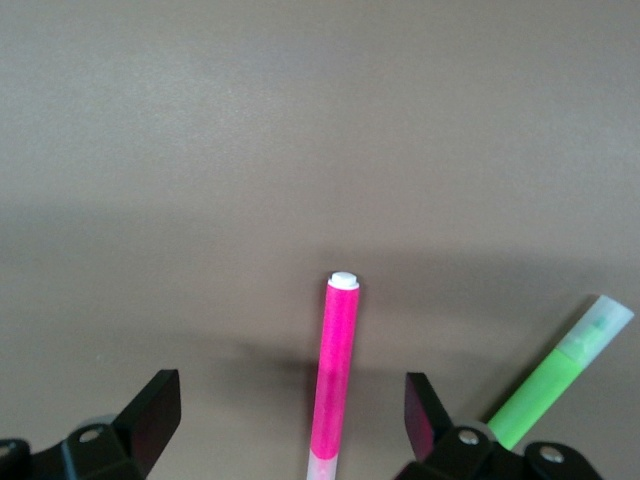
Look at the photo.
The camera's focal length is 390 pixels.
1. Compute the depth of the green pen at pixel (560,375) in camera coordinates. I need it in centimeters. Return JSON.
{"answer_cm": 18.7}
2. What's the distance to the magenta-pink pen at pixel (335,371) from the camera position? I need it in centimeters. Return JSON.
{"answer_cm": 19.0}
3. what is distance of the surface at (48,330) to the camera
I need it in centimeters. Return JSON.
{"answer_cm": 20.8}
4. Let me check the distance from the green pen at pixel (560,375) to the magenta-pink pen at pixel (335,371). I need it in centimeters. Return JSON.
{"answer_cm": 11.0}
